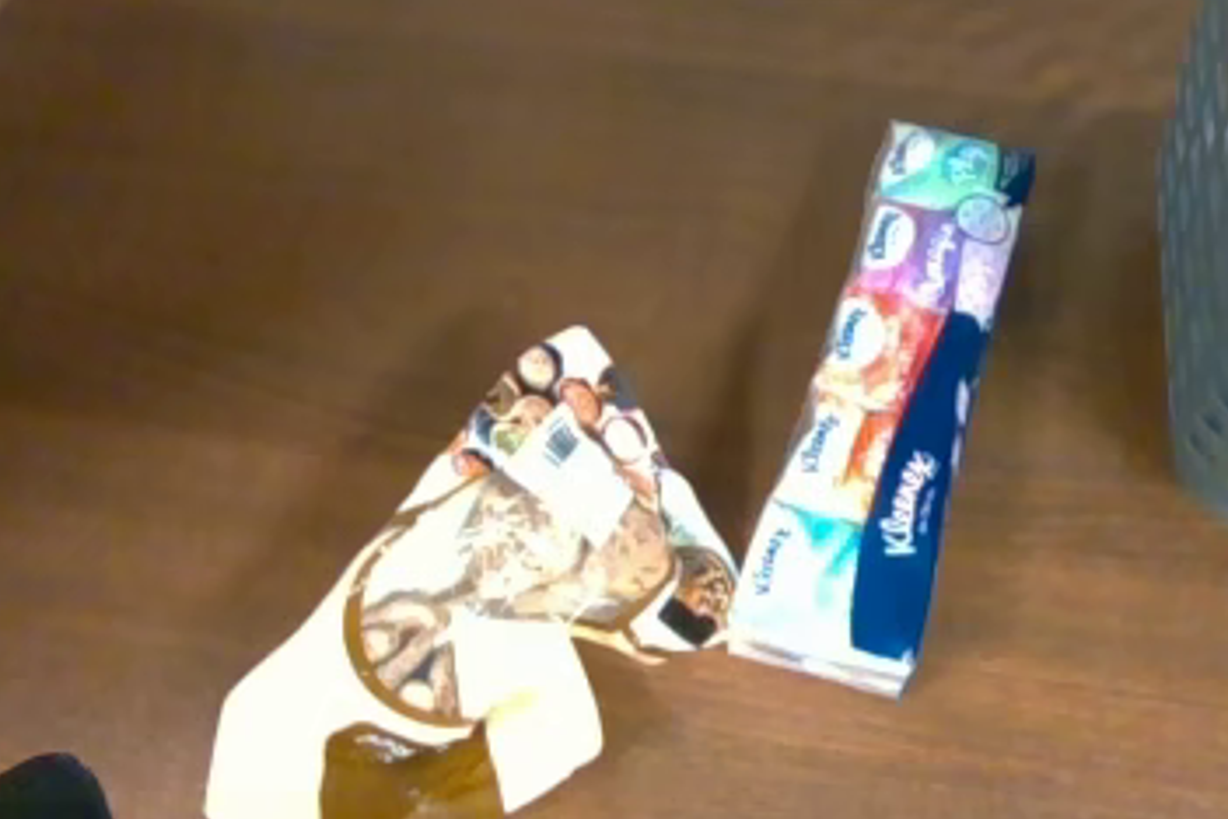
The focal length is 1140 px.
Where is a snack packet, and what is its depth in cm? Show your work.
Location: (407, 722)
Opposite edges: (364, 547), (601, 749)
Span in pixels = √((601 - 364)² + (749 - 547)²) = 311 px
True span ≈ 11.9 cm
Distance from the camera = focal length · true span / span in pixels = 1140 · 11.9 / 311 = 43.6 cm
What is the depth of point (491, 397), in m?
0.449
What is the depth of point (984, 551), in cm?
50.3
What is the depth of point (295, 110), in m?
0.629
